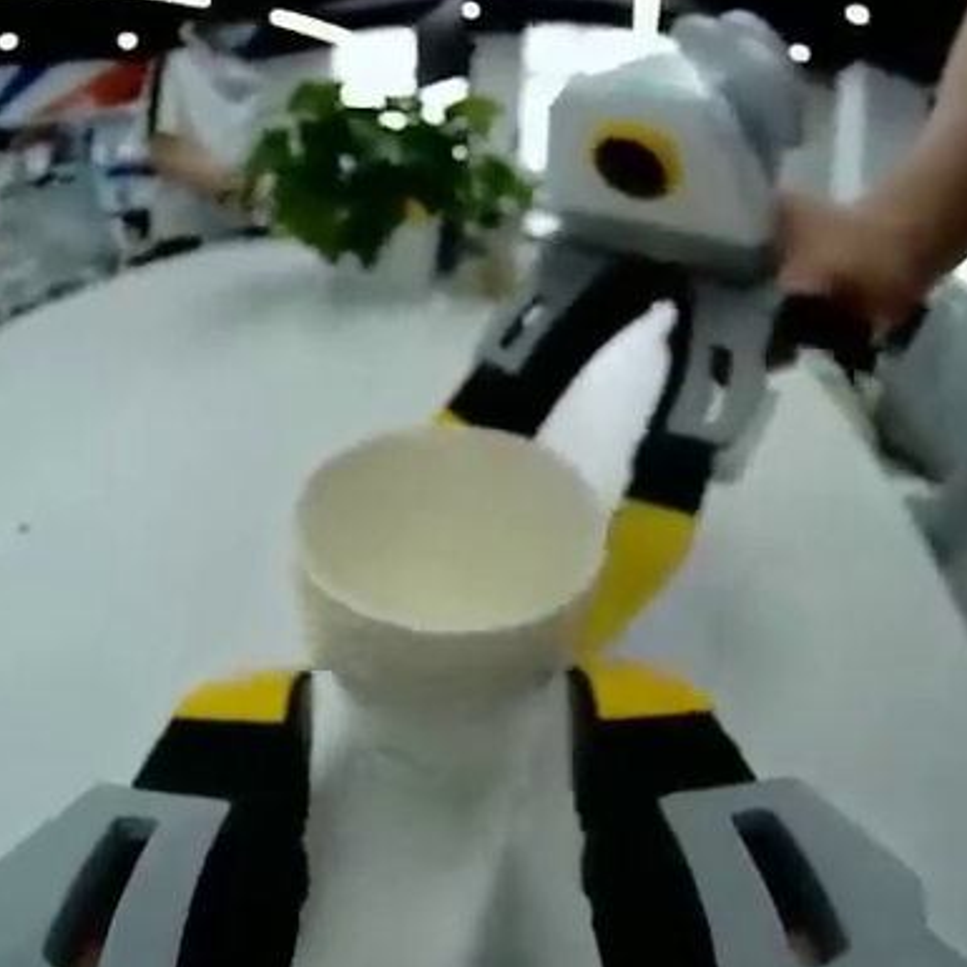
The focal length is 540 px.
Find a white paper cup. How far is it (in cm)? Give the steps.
Position in the image: (453, 541)
Edges: (300, 567), (599, 567)
Span in pixels = 599 − 300 = 299 px
Physical span ≈ 6.2 cm
Depth = focal length × physical span / span in pixels = 540 × 6.2 / 299 = 11.2 cm
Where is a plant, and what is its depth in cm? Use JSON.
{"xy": [340, 172], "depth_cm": 55.6}
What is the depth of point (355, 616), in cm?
9.8
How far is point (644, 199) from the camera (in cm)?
13.4
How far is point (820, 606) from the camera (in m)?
0.223
